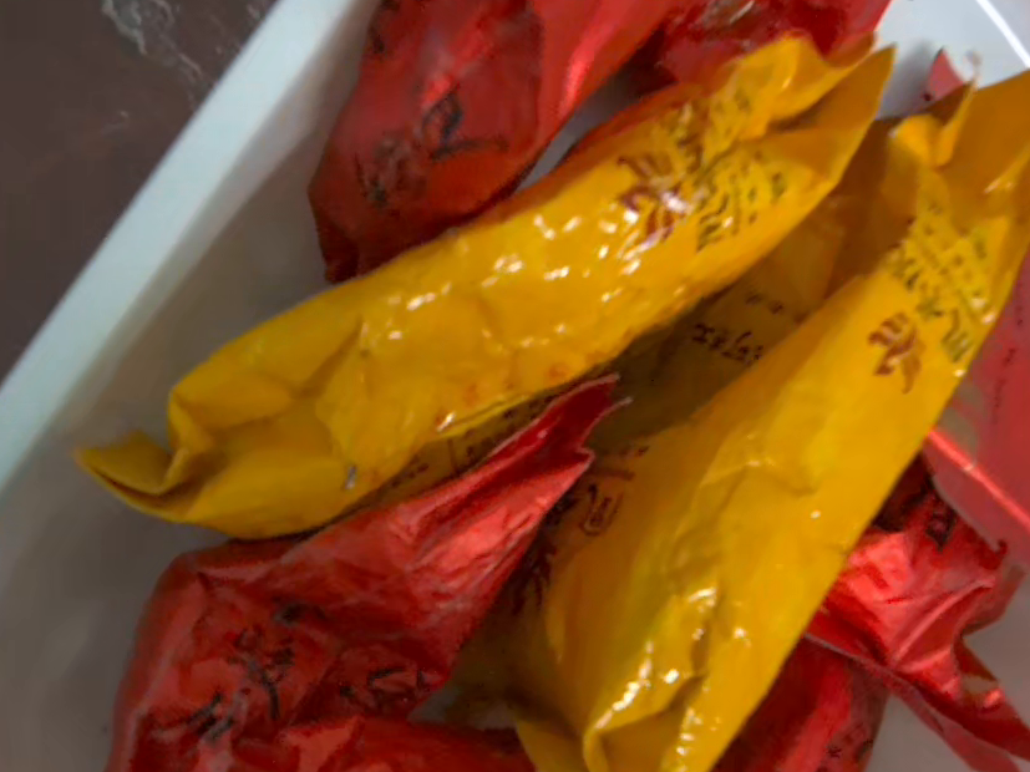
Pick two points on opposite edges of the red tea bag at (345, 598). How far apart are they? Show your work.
Actual size ~ 7.5 cm
Opposite edges: (107, 767), (601, 418)
Apparent size = sqrt((601 - 107)**2 + (767 - 418)**2) = 605 px
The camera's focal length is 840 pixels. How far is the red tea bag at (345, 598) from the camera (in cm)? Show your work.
Depth = focal length * actual size / apparent size = 840 * 7.5 / 605 = 10.4 cm
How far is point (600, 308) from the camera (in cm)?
9.8
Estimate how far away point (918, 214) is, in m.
0.107
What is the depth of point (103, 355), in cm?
8.9
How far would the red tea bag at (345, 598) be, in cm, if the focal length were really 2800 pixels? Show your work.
Depth = focal length * actual size / apparent size = 2800 * 7.5 / 605 = 34.7 cm
